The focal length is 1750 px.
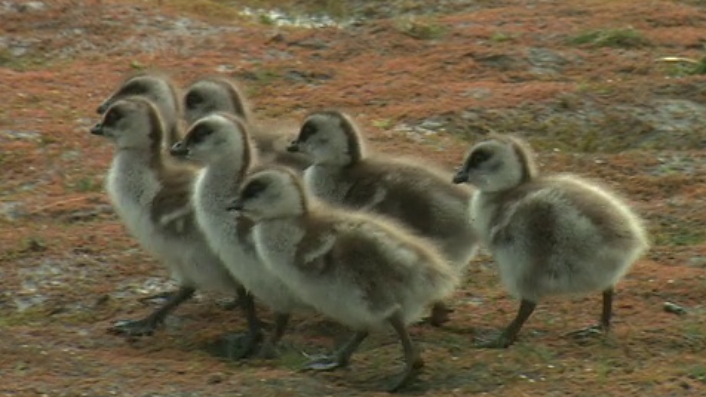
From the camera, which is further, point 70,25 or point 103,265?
point 70,25

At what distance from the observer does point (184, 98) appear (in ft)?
43.6

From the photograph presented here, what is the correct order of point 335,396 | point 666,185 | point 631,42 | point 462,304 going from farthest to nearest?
point 631,42
point 666,185
point 462,304
point 335,396

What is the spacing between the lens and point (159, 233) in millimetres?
11372

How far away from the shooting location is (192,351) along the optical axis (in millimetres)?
11199

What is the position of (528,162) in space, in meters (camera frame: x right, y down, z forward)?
(1.12, -0.23, 11.16)

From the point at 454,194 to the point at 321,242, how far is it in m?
1.36

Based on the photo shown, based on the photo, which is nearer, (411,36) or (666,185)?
(666,185)

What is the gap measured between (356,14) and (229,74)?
3629 mm

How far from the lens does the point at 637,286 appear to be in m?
12.2

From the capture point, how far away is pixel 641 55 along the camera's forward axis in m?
17.9

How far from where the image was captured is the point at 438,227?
1120 centimetres

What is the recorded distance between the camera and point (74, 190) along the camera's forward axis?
578 inches

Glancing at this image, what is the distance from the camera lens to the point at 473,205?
1117 cm

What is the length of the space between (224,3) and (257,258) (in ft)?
34.2

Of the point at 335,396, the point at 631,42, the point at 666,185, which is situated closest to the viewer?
the point at 335,396

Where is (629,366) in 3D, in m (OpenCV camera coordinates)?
(1.69, 1.03, 10.68)

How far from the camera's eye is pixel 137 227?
11549 mm

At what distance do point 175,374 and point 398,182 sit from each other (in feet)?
6.46

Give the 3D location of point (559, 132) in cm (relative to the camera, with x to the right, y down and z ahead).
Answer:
(186, -59, 1571)

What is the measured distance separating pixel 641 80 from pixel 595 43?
62.8 inches

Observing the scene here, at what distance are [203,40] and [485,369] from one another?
30.6 ft

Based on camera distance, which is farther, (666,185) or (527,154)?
(666,185)
